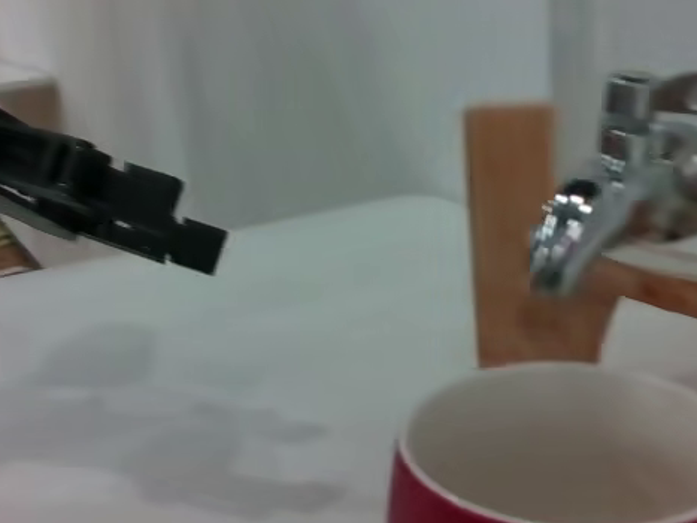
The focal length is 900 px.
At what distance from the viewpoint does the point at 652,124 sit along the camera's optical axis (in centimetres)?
23.8

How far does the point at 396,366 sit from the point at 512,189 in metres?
0.17

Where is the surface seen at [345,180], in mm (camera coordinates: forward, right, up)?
(900, -3, 81)

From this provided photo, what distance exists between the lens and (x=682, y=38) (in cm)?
24.2

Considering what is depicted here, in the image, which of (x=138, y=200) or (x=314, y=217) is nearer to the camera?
(x=138, y=200)

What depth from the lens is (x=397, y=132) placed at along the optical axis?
79.7 centimetres

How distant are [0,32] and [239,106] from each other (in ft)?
4.40

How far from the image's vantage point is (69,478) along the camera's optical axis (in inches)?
15.67

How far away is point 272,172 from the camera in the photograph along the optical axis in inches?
41.06

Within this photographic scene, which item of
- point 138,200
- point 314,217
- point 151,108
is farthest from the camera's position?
point 151,108

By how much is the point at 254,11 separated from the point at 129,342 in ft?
1.80

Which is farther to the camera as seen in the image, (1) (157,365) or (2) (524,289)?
(1) (157,365)

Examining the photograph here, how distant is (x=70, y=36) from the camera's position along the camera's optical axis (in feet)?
5.41

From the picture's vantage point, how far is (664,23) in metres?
0.24

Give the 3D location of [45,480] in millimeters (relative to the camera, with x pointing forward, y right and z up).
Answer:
(398, -133, -96)

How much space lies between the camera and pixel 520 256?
13.63 inches

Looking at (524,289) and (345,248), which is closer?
(524,289)

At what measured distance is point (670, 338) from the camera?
1.595ft

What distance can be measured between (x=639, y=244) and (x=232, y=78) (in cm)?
86.7

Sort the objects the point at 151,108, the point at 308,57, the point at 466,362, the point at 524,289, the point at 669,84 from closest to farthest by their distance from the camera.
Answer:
the point at 669,84, the point at 524,289, the point at 466,362, the point at 308,57, the point at 151,108

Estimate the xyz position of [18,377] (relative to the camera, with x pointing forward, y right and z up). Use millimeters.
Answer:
(505, -184, -65)

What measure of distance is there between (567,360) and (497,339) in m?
0.03

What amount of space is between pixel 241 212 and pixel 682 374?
78.0 cm
